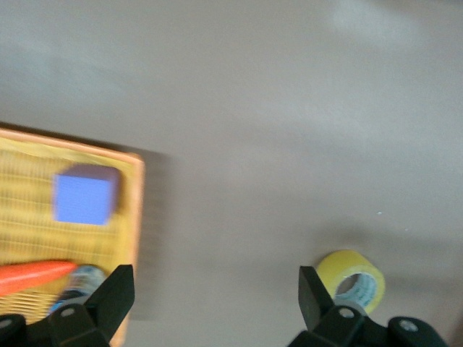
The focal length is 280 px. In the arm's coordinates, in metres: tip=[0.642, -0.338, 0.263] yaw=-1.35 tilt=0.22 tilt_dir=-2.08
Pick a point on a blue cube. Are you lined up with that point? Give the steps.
Blue cube: at (85, 197)
Going straight down, the gripper lands at: (197, 178)
Error right in the picture ≈ -0.138 m
Error up in the picture ≈ -0.001 m
Picture right, in the arm's axes = (cos(yaw), sin(yaw)) = (cos(-1.35), sin(-1.35)) = (0.219, -0.976)
Picture up, in the arm's axes = (-sin(yaw), cos(yaw)) = (0.976, 0.219)
Move = error right × picture right + error up × picture up = -0.138 × (0.219, -0.976) + (-0.001) × (0.976, 0.219) = (-0.031, 0.134) m
Target = tip + move = (0.642, -0.338) + (-0.031, 0.134) = (0.611, -0.204) m
Distance to move = √((-0.031)² + 0.134²) = 0.138 m
Lined up (within 0.02 m)? 0.138 ≥ 0.02, so no
